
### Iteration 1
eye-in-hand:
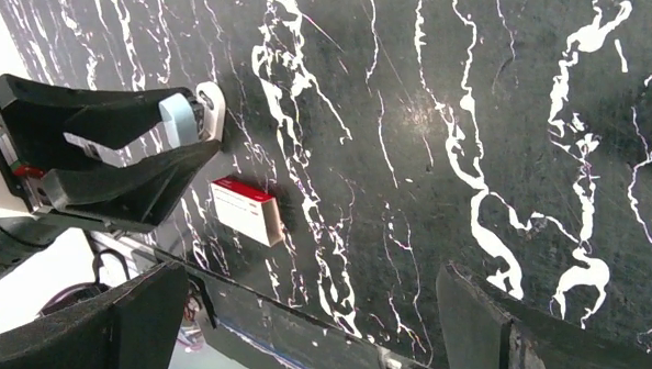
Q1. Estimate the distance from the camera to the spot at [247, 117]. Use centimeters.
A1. 34.6 centimeters

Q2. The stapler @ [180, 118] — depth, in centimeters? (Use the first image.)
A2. 33.7 centimeters


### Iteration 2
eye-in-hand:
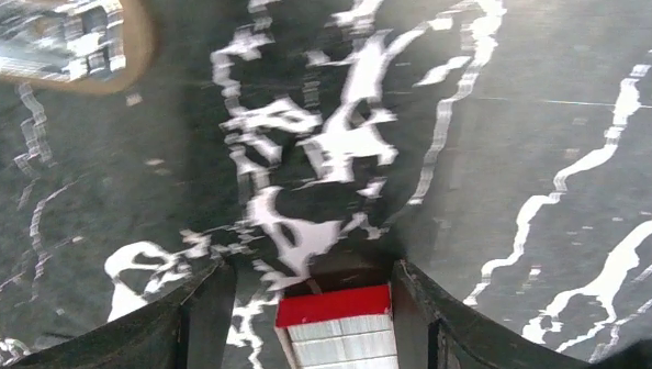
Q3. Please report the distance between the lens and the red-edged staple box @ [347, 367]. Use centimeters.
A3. 15.5 centimeters


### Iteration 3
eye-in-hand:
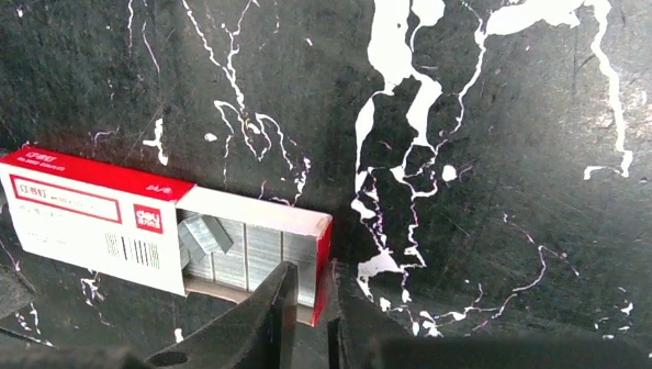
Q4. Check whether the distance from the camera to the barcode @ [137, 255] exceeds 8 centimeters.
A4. Yes

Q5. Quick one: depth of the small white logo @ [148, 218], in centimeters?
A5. 15.1 centimeters

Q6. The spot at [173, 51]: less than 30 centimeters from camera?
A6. Yes

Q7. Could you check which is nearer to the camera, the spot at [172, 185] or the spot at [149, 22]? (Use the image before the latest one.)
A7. The spot at [149, 22]

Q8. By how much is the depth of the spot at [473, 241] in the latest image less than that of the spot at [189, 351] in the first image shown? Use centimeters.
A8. 55.7 centimeters

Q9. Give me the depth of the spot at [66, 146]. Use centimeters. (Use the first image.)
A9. 31.3 centimeters

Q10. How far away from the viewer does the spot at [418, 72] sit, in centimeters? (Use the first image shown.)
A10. 22.9 centimeters

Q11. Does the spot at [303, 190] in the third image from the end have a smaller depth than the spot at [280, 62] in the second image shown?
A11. No

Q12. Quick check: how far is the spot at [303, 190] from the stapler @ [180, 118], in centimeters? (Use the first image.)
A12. 10.0 centimeters

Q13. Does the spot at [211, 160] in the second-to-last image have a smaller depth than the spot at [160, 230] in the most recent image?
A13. Yes

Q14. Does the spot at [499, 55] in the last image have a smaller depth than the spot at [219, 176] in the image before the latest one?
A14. Yes

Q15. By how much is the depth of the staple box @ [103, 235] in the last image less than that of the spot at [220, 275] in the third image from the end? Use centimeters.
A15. 33.6 centimeters

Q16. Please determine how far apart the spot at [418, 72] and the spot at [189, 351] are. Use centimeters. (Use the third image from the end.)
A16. 60.8 centimeters

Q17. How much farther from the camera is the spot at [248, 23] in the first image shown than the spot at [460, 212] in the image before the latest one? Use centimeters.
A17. 16.6 centimeters

